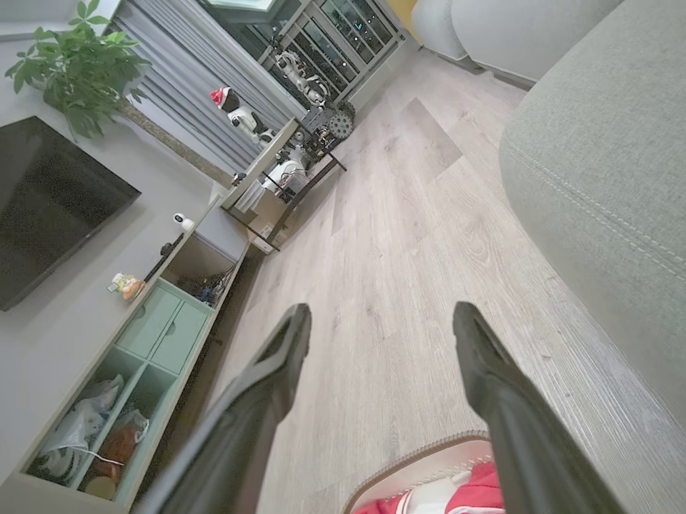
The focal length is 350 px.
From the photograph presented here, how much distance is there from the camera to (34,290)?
184.4cm

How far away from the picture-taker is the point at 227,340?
2.101 m

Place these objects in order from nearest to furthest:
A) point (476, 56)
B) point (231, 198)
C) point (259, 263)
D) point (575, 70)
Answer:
point (575, 70)
point (476, 56)
point (231, 198)
point (259, 263)

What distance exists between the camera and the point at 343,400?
935 mm

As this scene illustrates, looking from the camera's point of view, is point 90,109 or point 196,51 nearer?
point 90,109

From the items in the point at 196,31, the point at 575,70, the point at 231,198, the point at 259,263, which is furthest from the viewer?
the point at 196,31

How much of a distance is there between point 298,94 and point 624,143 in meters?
3.836

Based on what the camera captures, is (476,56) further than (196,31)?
No

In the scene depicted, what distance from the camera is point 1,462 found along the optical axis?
1.340m

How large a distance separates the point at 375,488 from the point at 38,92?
354.0 centimetres

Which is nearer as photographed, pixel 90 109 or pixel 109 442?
pixel 109 442

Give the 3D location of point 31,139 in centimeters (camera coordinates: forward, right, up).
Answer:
(234.4, -192.0, 72.7)

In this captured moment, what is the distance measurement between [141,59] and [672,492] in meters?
4.116

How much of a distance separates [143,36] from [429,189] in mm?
3472

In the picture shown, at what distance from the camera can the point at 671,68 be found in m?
0.248

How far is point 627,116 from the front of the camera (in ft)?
0.853

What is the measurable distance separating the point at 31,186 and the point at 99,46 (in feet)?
5.523

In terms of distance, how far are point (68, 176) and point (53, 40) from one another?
1.586m

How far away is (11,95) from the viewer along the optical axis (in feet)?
8.469

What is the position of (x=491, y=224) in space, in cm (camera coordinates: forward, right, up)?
(89.9, 38.7, 8.4)

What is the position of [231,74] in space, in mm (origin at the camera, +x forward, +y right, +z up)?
(3518, -1051, 1745)

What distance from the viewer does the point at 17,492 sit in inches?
47.02

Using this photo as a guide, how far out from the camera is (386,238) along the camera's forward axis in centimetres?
132.6
